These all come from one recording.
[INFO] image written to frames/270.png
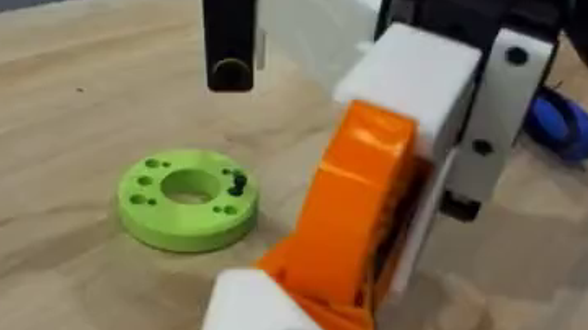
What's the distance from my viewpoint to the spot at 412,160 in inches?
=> around 6.5 inches
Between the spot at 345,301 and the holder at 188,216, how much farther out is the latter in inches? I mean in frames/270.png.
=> around 9.0 inches
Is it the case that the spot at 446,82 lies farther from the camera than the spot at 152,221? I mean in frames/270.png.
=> no
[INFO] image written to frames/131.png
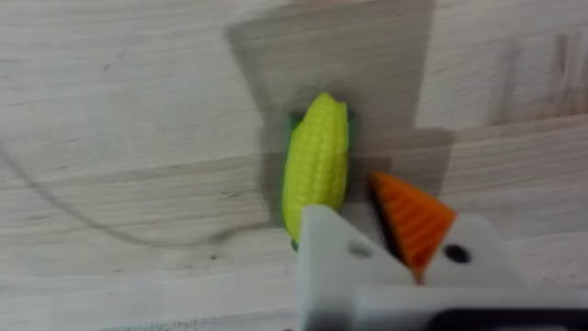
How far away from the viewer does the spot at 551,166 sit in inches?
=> around 8.0 inches
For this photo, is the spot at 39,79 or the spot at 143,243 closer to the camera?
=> the spot at 39,79
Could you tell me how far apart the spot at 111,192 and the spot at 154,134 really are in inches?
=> around 2.0 inches
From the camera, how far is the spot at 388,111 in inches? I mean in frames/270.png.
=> around 6.5 inches
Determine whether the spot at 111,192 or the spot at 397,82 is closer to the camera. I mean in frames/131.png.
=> the spot at 397,82
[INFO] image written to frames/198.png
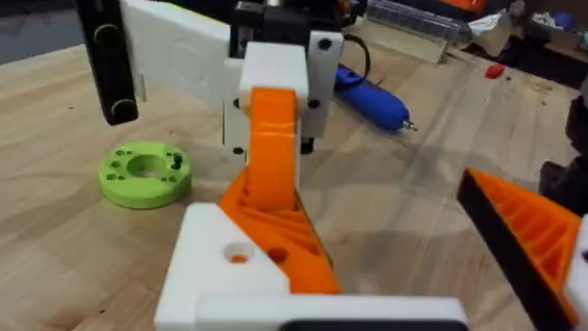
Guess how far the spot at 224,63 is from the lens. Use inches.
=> around 9.0 inches
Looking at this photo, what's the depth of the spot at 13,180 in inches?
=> around 14.3 inches
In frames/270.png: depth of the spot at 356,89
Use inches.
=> around 6.8 inches
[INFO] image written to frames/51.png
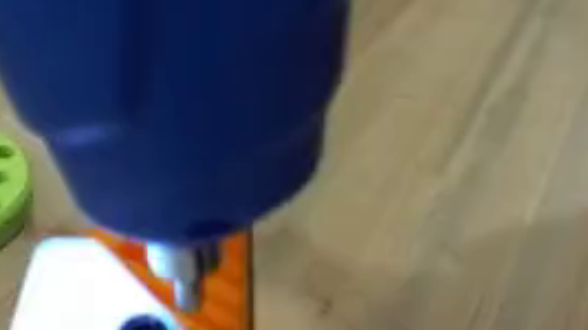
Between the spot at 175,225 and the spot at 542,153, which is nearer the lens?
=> the spot at 175,225
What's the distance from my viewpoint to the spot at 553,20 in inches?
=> around 26.6 inches
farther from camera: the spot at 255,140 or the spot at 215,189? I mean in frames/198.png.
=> the spot at 215,189
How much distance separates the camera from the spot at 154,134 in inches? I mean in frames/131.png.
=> around 7.2 inches
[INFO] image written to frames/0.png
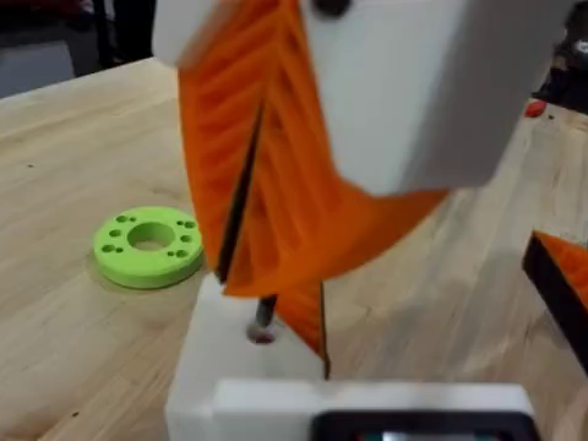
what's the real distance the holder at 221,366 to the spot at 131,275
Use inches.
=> around 10.7 inches
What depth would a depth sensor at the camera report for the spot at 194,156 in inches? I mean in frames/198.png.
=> around 17.2 inches
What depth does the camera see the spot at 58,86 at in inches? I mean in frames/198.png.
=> around 19.8 inches
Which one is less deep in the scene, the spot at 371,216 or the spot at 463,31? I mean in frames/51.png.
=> the spot at 371,216
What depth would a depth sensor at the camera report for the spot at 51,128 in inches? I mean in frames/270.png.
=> around 18.6 inches
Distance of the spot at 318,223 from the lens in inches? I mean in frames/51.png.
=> around 16.6 inches
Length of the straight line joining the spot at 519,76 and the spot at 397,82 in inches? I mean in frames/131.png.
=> around 2.5 inches
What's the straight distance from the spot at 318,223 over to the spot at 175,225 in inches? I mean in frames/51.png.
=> around 12.0 inches
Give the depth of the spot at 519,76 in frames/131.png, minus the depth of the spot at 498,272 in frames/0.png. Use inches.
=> -10.1 inches
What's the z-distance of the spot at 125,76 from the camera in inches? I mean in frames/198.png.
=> around 12.0 inches
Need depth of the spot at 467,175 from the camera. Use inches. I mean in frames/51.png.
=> around 19.0 inches
